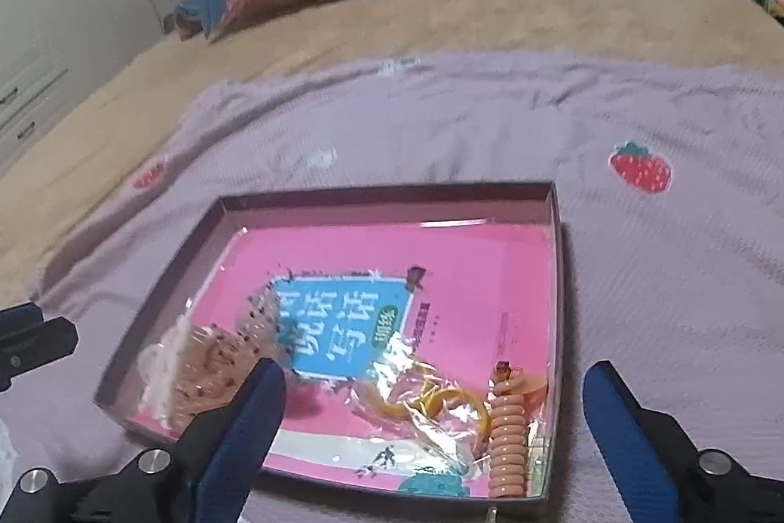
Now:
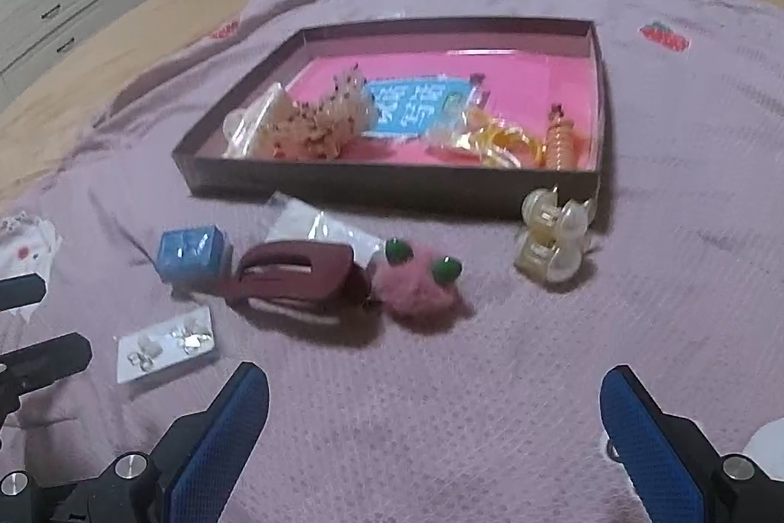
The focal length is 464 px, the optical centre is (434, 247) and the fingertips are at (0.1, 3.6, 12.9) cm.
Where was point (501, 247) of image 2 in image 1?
out of view
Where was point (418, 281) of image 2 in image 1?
out of view
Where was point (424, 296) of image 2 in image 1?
out of view
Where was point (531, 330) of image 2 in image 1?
out of view
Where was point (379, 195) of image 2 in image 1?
[305, 489]
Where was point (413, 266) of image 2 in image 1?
out of view
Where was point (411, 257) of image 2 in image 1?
out of view
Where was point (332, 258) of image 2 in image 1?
out of view
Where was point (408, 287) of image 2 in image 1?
out of view
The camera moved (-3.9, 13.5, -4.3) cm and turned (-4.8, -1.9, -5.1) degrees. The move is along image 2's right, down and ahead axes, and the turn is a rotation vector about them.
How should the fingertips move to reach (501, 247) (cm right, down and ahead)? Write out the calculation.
Same point in image 1: out of view, so can't triangulate
Depth ≈ 24.8 cm
Right of the camera = (x − centre x) × depth / focal length = (501 − 434) × 24.8 / 464 = 3.6 cm
Down from the camera = (y − centre y) × depth / focal length = (247 − 247) × 24.8 / 464 = 0.0 cm
Offset = (right, down, depth) − fingertips = (3.6, 0.0, 24.8) − (0.1, 3.6, 12.9) = (3.5, -3.6, 11.9) cm
Between the fingers? no
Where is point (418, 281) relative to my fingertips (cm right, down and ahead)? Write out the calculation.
Same point in image 1: out of view, so can't triangulate
Depth ≈ 21.2 cm
Right of the camera = (x − centre x) × depth / focal length = (418 − 434) × 21.2 / 464 = -0.7 cm
Down from the camera = (y − centre y) × depth / focal length = (281 − 247) × 21.2 / 464 = 1.6 cm
Offset = (right, down, depth) − fingertips = (-0.7, 1.6, 21.2) − (0.1, 3.6, 12.9) = (-0.8, -2.0, 8.3) cm
Between the fingers? no
